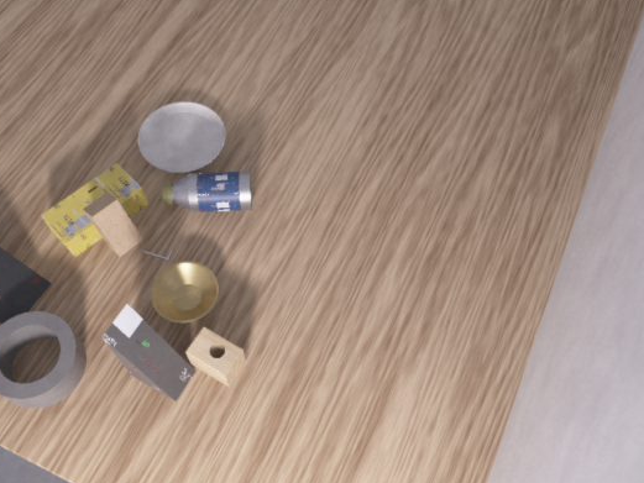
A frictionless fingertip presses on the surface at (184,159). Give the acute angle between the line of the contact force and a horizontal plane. approximately 90 degrees
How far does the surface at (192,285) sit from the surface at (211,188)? approximately 14.0 cm
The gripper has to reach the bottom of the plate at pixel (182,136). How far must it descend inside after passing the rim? approximately 1.0 cm
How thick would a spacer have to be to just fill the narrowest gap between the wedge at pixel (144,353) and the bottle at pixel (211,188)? approximately 19.9 cm
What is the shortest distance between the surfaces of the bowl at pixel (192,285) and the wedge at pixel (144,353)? approximately 3.5 cm
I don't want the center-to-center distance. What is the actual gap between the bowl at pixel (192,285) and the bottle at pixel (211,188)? approximately 8.0 cm
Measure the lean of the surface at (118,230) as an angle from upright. approximately 27 degrees
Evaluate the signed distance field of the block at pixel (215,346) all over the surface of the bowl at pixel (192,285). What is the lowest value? approximately 2.4 cm
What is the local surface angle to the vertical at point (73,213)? approximately 90 degrees
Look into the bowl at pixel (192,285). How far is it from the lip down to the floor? approximately 2.0 cm
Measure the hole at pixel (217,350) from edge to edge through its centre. approximately 2.0 cm
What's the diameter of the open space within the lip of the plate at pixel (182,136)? approximately 13.2 cm
